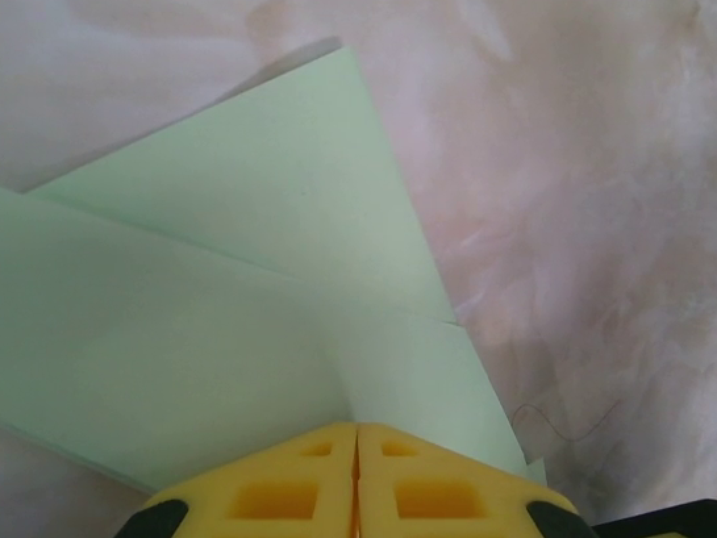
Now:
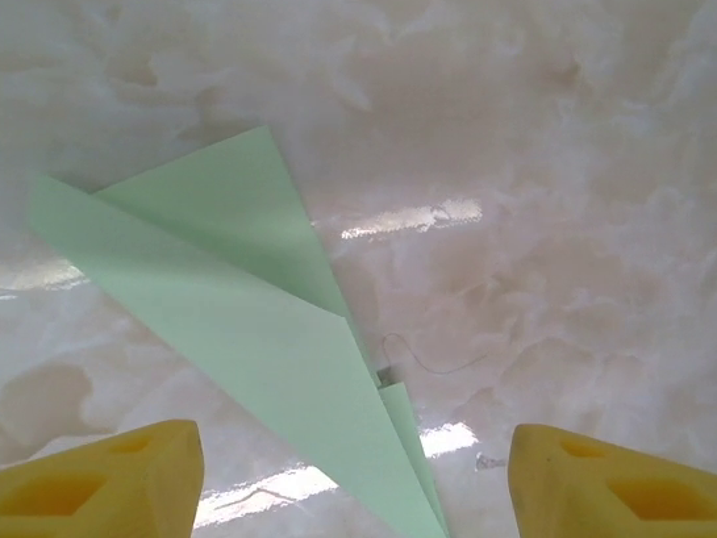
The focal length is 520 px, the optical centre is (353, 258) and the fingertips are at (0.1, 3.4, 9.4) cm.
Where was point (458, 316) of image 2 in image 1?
[597, 355]
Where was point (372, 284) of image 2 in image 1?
[511, 335]
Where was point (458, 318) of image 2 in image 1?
[597, 359]
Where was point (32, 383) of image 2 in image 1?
out of view
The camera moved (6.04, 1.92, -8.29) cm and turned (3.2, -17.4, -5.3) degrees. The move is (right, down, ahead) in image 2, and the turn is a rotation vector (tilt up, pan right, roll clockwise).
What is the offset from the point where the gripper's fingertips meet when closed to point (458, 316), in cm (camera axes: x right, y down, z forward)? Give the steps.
Same point in image 1: (597, 355)
Lens distortion: small
Corrected for the turn = (597, 355) rotated by (-3.2, 17.4, 5.3) degrees = (821, 448)
Parallax in x = 821 - 458 = 363 px
Pixels from centre = 821 - 353 = 468 px
Depth = (focal length × move right - pixels from centre × move ahead) / parallax = (520 × 6.04 - 468 × (-8.29)) / 363 = (3140.8 - (-3879.72)) / 363 = 7020.52 / 363 = 19.3 cm
Right of the camera = (x - centre x) × depth / focal length = (458 - 353) × 19.3 / 520 = 3.9 cm
Down from the camera = (y - centre y) × depth / focal length = (316 - 258) × 19.3 / 520 = 2.2 cm
From the fingertips = (right, down, depth) - fingertips = (3.9, 2.2, 19.3) - (0.1, 3.4, 9.4) = (3.8, -1.2, 9.9) cm
Between the fingers? no
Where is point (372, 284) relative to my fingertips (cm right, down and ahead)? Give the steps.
Same point in image 1: (511, 335)
Lens distortion: small
Corrected for the turn = (511, 335) rotated by (-3.2, 17.4, 5.3) degrees = (699, 405)
Parallax in x = 699 - 372 = 327 px
Pixels from centre = 699 - 353 = 346 px
Depth = (focal length × move right - pixels from centre × move ahead) / parallax = (520 × 6.04 - 346 × (-8.29)) / 327 = (3140.8 - (-2868.34)) / 327 = 6009.14 / 327 = 18.4 cm
Right of the camera = (x - centre x) × depth / focal length = (372 - 353) × 18.4 / 520 = 0.7 cm
Down from the camera = (y - centre y) × depth / focal length = (284 - 258) × 18.4 / 520 = 0.9 cm
From the fingertips = (right, down, depth) - fingertips = (0.7, 0.9, 18.4) - (0.1, 3.4, 9.4) = (0.6, -2.5, 9.0) cm
Between the fingers? no
